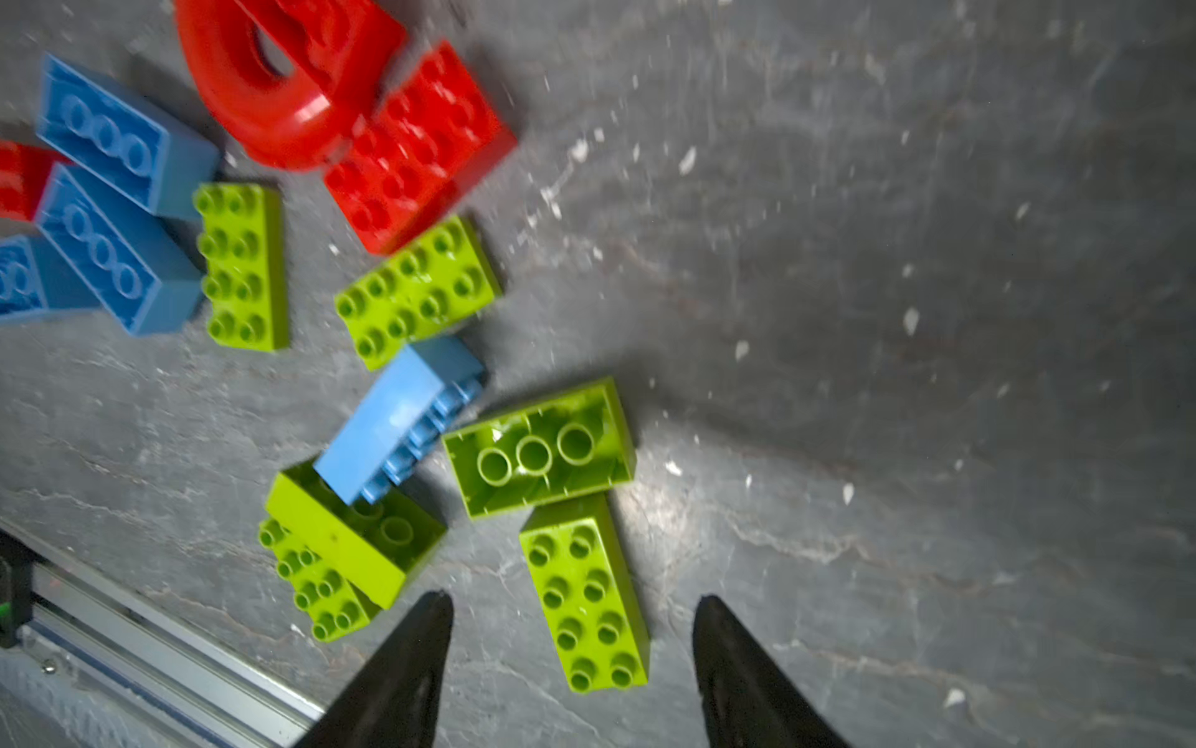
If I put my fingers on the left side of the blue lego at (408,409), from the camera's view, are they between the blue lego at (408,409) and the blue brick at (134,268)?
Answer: Yes.
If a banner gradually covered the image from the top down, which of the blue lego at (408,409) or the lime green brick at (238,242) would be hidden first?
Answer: The lime green brick.
